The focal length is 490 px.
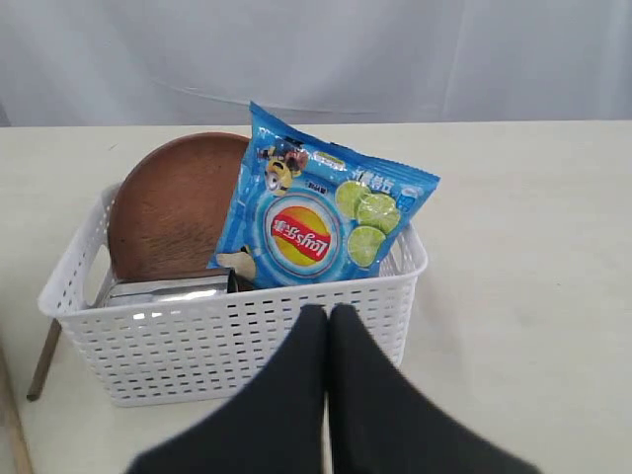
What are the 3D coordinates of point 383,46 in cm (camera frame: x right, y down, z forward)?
(13.1, -32.5, 93.2)

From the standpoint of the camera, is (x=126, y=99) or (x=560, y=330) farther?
(x=126, y=99)

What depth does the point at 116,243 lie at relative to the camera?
1.134ft

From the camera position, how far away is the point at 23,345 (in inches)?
14.38

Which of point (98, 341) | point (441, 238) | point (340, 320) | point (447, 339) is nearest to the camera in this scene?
point (340, 320)

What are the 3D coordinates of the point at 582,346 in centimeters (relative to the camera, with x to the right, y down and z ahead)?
(18.3, 8.8, 33.8)

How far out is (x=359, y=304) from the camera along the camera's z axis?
0.935 ft

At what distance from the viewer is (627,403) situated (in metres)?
0.300

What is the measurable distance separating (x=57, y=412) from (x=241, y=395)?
1.001 feet

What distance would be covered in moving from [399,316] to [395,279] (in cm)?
3.4

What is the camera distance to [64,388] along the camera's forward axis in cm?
33.4

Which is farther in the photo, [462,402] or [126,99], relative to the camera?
[126,99]

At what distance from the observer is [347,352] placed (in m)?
0.091

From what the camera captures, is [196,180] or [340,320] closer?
[340,320]

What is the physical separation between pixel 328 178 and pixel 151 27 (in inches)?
30.68

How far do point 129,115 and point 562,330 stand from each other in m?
0.923

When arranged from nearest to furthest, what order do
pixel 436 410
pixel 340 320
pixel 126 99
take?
pixel 436 410 → pixel 340 320 → pixel 126 99

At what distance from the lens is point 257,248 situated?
31.9 centimetres

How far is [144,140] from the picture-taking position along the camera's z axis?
2.197 ft

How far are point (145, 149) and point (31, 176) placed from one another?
13.7 centimetres

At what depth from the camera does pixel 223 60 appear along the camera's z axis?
0.969m

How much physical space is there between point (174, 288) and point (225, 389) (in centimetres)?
7.3

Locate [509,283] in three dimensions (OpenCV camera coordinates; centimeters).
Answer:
(15.5, 5.3, 39.2)
